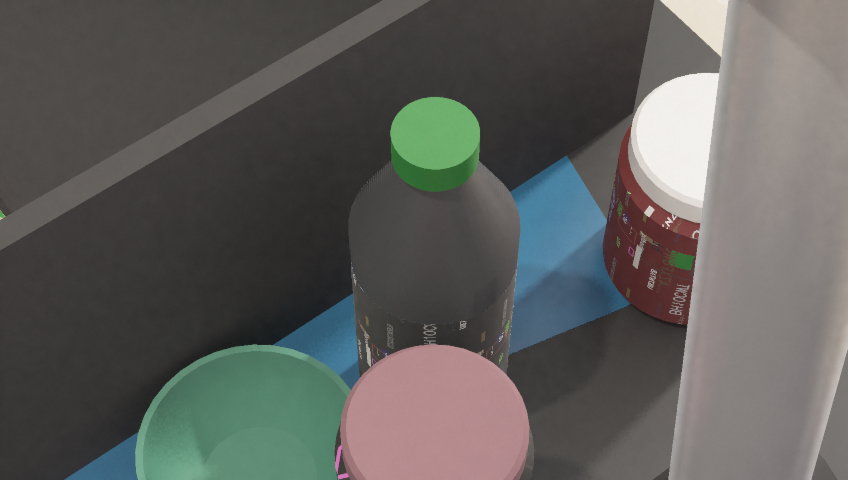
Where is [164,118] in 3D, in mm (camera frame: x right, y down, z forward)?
(-126, -59, 746)

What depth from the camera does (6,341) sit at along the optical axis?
1.801 ft

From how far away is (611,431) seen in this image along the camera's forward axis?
660 mm

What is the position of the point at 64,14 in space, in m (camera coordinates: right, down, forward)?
(-0.183, -0.115, 0.781)

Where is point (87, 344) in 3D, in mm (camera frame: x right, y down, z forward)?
(-128, 40, 585)

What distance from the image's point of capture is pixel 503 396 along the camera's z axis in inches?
20.15

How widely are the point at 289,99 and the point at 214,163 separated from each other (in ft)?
0.117

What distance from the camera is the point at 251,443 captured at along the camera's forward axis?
2.141 feet

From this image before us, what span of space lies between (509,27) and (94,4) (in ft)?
0.870

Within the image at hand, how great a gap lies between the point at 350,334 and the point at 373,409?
0.177 meters

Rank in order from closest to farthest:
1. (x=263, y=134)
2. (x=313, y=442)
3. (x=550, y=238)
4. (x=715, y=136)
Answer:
(x=715, y=136)
(x=263, y=134)
(x=313, y=442)
(x=550, y=238)

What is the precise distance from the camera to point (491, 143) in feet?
2.228

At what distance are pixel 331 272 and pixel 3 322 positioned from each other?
0.169m

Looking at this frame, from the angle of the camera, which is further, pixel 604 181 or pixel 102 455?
pixel 604 181

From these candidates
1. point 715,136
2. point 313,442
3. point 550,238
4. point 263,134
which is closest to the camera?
point 715,136

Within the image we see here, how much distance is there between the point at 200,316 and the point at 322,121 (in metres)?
0.103

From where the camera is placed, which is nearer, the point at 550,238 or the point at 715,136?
the point at 715,136

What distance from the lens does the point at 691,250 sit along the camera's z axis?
63.0 centimetres

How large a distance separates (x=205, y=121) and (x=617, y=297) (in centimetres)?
23.8

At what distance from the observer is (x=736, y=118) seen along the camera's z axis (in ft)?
1.095

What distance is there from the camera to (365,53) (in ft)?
1.853

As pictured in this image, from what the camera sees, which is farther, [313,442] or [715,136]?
[313,442]

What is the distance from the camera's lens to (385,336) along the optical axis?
0.580m
